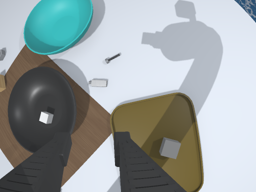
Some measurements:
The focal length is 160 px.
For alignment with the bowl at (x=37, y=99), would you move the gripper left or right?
It's left for the bowl at (x=37, y=99).

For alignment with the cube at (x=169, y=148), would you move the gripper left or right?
It's right for the cube at (x=169, y=148).

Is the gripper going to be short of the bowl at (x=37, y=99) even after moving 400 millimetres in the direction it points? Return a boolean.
false

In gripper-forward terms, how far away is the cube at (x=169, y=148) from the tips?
I'd say 132 millimetres.

